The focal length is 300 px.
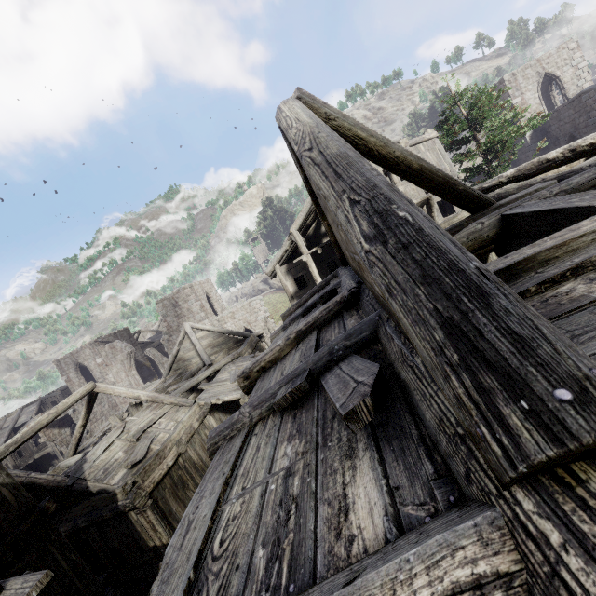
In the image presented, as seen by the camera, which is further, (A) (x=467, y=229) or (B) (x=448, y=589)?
(A) (x=467, y=229)

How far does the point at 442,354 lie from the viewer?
108 cm

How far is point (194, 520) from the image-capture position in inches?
86.2

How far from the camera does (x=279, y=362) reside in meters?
4.71

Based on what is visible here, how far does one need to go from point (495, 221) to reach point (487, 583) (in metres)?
5.05

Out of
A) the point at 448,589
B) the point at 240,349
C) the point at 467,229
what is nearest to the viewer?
the point at 448,589

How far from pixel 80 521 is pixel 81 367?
32.8m

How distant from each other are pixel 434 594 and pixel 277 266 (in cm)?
2009

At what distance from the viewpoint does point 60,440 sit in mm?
30188

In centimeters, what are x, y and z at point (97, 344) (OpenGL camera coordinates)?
(-2262, -520, -3359)

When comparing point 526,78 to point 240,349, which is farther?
point 526,78

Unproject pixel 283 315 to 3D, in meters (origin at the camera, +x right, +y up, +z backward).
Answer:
(-0.46, -0.55, -9.50)

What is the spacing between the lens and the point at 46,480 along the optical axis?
1009 centimetres

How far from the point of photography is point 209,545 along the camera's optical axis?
1.90 metres

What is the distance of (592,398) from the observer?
77 cm

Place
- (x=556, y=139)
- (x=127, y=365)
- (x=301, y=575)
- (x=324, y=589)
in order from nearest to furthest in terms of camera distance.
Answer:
1. (x=324, y=589)
2. (x=301, y=575)
3. (x=556, y=139)
4. (x=127, y=365)

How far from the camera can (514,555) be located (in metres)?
0.78

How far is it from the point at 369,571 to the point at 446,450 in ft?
1.72

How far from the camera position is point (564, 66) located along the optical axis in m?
24.7

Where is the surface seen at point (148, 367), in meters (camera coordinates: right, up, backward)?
(-19.48, -9.04, -38.84)

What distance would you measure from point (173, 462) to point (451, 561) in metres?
13.2

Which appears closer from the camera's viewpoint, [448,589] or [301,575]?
[448,589]

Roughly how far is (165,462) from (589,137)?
15.8 m
